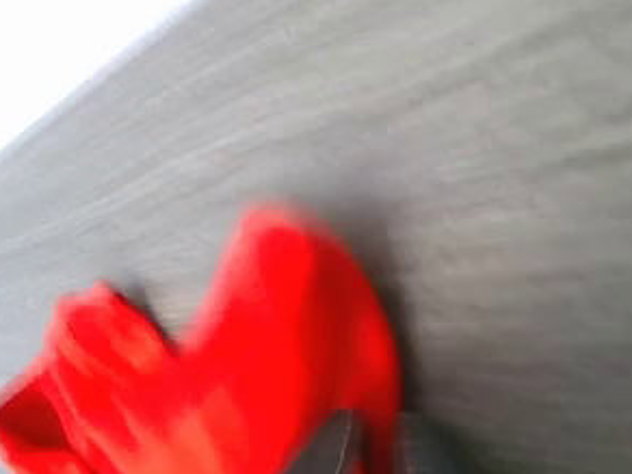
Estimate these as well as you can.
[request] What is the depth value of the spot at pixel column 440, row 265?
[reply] It's about 5.5 inches away.
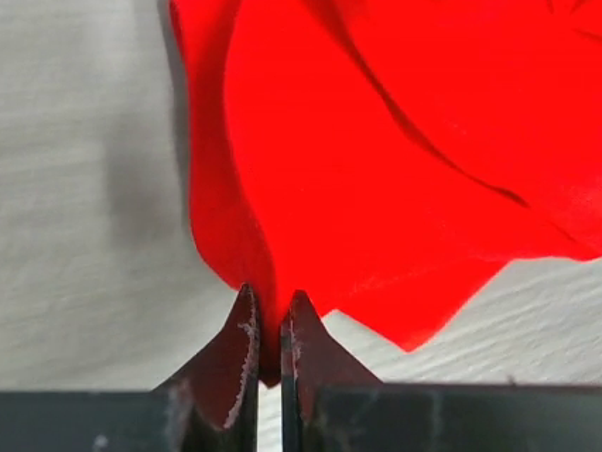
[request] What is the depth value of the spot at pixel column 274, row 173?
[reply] It's about 5.8 inches away.
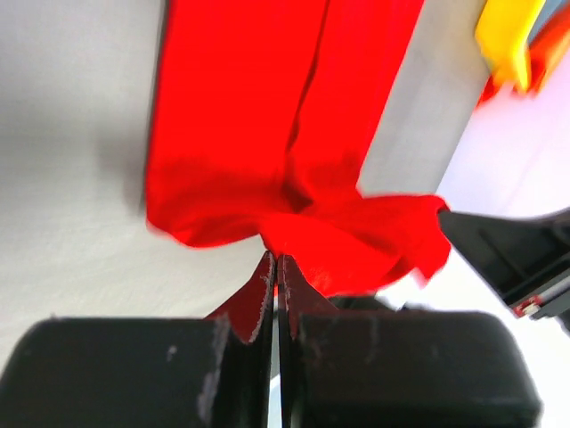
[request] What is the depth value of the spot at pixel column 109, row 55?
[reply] It's about 5.6 inches away.
